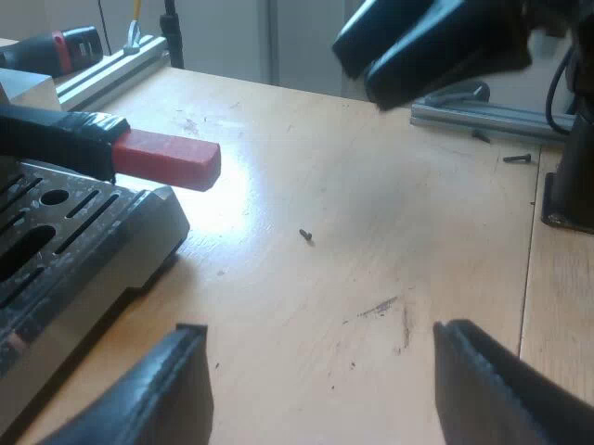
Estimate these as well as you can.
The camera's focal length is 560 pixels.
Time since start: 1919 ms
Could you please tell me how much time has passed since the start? 1919 ms have passed since the start.
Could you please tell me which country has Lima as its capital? Lima is the capital of Peru.
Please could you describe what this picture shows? The picture shows a work surface seen from a robot's gripper, with small hardware scattered on it and metal and black equipment around the edges.
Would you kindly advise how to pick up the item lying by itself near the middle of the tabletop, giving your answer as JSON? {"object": "small dark screw", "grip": "pinch gently across its shaft with the fingertips", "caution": "approach slowly so it does not roll away"}
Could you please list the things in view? There is a wooden table, a few small dark screws, metal rails, a slotted grey metal object, a black bar with a red end, and some black gripper parts.
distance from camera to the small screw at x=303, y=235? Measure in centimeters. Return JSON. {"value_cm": 45.5}
